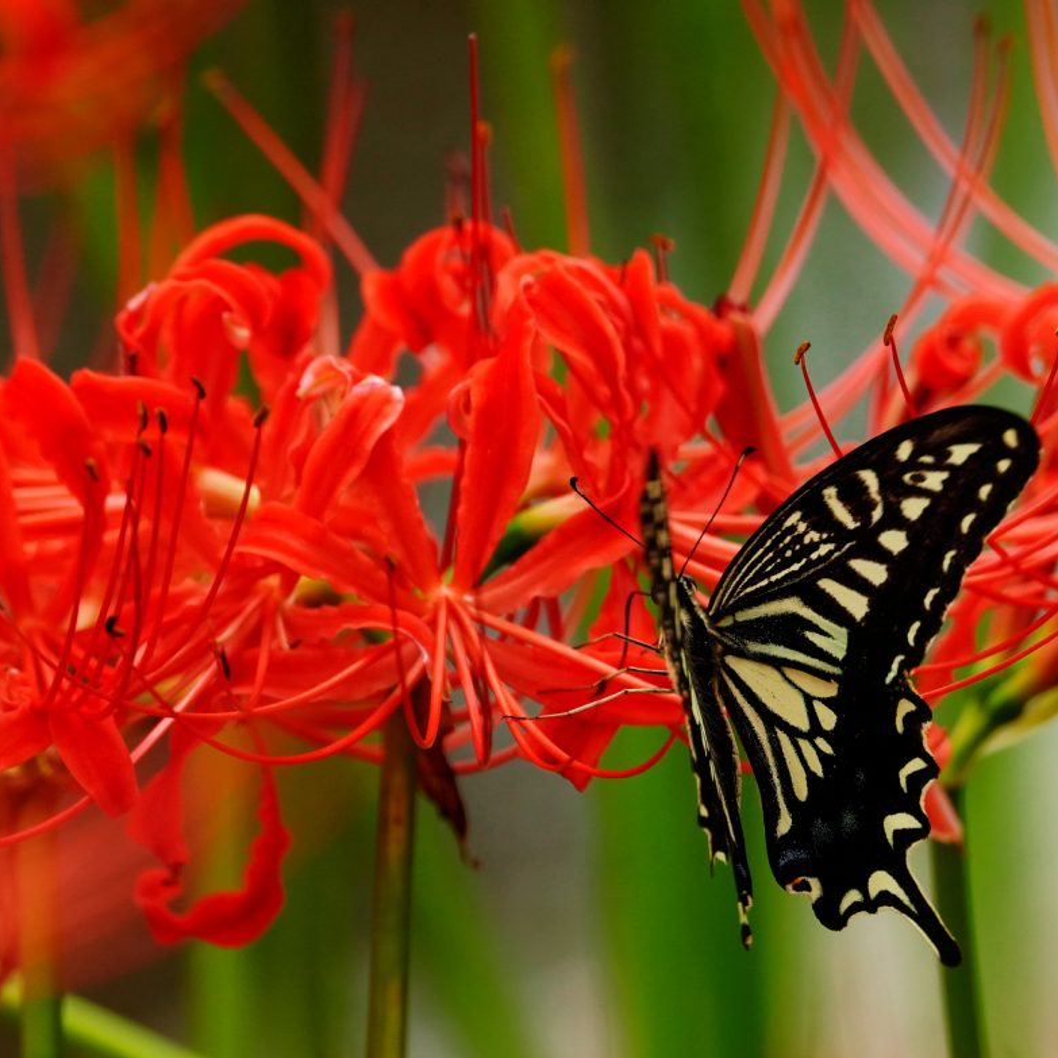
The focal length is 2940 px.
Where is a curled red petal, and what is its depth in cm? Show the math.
Position in the image: (495, 449)
Opposite edges: (466, 584), (522, 310)
Size in pixels = √((522 − 466)² + (584 − 310)²) = 280 px
Real size ≈ 2.9 cm
Depth = focal length × real size / size in pixels = 2940 × 2.9 / 280 = 30.4 cm
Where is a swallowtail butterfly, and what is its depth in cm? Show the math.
Position in the image: (835, 654)
Opposite edges: (745, 941), (897, 426)
Size in pixels = √((897 − 745)² + (941 − 426)²) = 537 px
Real size ≈ 5.6 cm
Depth = focal length × real size / size in pixels = 2940 × 5.6 / 537 = 30.7 cm
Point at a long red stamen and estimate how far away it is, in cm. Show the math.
Position in the image: (479, 196)
Opposite edges: (470, 34), (483, 349)
Size in pixels = √((483 − 470)² + (349 − 34)²) = 315 px
Real size ≈ 3.5 cm
Depth = focal length × real size / size in pixels = 2940 × 3.5 / 315 = 32.7 cm
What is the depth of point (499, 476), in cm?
30.4
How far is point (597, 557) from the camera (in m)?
0.309
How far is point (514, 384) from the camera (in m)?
0.302
